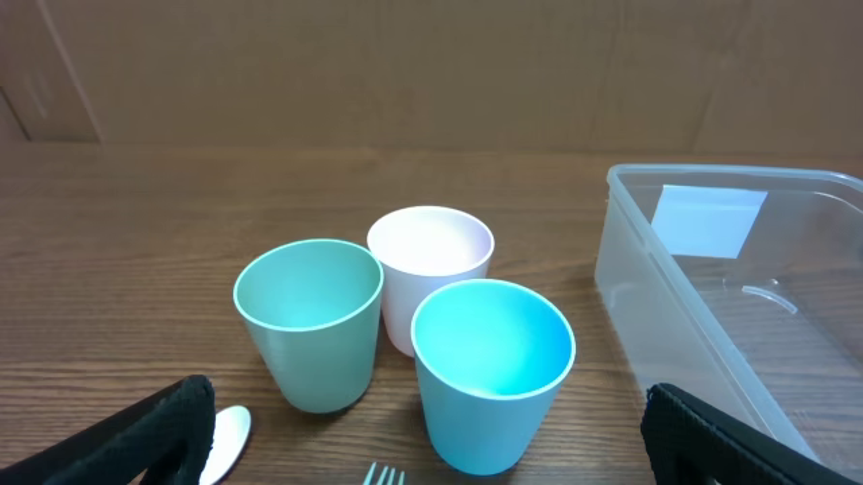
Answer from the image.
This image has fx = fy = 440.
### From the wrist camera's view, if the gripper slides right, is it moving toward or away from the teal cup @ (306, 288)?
away from

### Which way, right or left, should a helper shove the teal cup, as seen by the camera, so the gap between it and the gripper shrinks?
right

